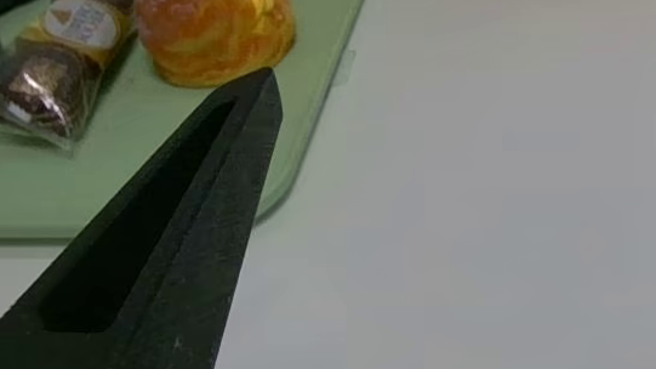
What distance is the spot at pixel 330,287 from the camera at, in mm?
About 294 mm
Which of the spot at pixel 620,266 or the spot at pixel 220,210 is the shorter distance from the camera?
The spot at pixel 220,210
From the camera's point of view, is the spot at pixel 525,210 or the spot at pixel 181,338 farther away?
The spot at pixel 525,210
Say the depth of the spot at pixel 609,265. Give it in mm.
About 272 mm
